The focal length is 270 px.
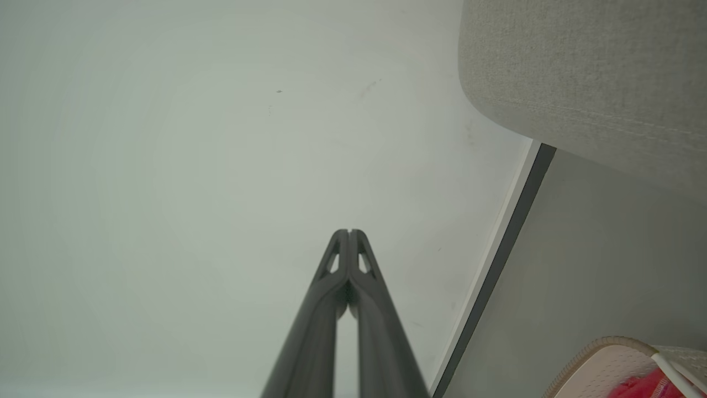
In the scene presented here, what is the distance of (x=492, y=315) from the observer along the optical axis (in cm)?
77.6

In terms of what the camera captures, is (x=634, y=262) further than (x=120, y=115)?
No

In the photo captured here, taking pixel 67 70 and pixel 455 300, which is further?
pixel 455 300

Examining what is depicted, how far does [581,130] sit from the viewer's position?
7.72 inches

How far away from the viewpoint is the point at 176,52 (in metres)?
0.458

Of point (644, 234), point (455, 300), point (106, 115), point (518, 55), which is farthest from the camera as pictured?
point (455, 300)

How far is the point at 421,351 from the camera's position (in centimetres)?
85.6

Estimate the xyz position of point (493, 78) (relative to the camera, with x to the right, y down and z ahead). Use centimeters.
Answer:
(15.0, -15.0, 27.5)

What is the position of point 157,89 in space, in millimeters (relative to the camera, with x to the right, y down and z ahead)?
(-355, -243, 482)

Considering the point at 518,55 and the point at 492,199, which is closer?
the point at 518,55

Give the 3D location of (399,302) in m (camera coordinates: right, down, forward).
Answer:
(0.136, 0.230, 0.753)

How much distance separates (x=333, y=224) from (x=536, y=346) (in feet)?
1.810

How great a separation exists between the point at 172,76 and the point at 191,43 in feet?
0.224

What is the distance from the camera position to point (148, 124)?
1.667ft

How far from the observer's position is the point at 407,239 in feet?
2.163

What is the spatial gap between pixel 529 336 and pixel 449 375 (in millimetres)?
396

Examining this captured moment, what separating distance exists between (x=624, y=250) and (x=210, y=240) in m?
0.825

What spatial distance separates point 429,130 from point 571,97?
366 millimetres

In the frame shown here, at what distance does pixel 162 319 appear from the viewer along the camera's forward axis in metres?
0.741

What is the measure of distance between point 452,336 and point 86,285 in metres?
1.043

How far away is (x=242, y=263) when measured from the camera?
26.47 inches

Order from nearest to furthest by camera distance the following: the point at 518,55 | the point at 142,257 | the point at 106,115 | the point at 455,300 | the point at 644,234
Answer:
the point at 518,55 < the point at 644,234 < the point at 106,115 < the point at 142,257 < the point at 455,300

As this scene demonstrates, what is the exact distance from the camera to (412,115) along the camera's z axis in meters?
0.528
